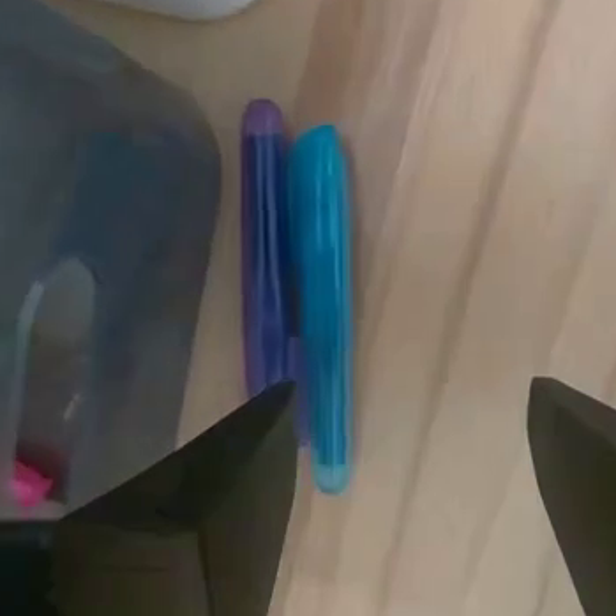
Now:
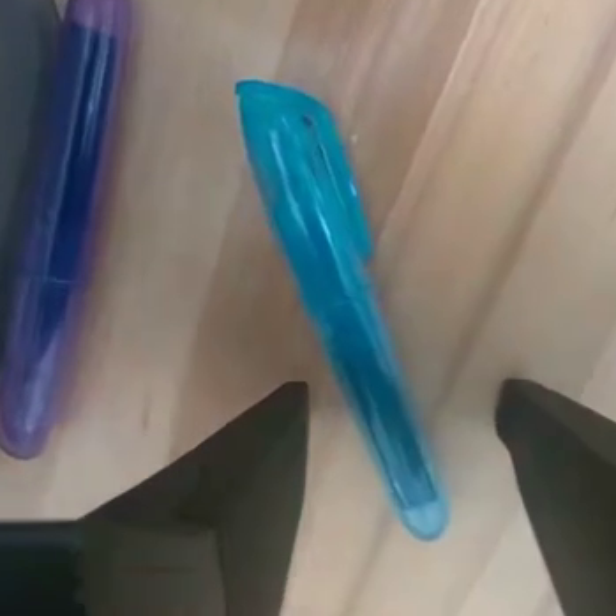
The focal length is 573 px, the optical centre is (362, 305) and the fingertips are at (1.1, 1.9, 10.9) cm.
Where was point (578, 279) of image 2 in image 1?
[529, 273]
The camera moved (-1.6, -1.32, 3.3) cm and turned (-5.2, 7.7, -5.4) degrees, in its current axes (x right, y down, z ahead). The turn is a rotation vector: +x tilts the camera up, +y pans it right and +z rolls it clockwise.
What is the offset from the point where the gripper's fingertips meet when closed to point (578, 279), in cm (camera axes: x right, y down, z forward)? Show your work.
In image 1: (529, 273)
Lens distortion: small
Without the rotation = (529, 273) rotated by (5.2, -7.7, 5.4) degrees = (454, 234)
Shift in x = 454 - 578 = -124 px
Pixels from centre = 454 - 362 = 92 px
Depth = (focal length * move right - pixels from centre * move ahead) / shift = (573 * (-1.6) - 92 * 3.3) / (-124) = (-916.8 - 303.6) / (-124) = -1220.4 / (-124) = 9.8 cm
Right of the camera = (x - centre x) * depth / focal length = (578 - 362) * 9.8 / 573 = 3.7 cm
Down from the camera = (y - centre y) * depth / focal length = (279 - 305) * 9.8 / 573 = -0.4 cm
Offset = (right, down, depth) - fingertips = (3.7, -0.4, 9.8) - (1.1, 1.9, 10.9) = (2.6, -2.3, -1.1) cm
Would the fingertips close on that exact spot? no
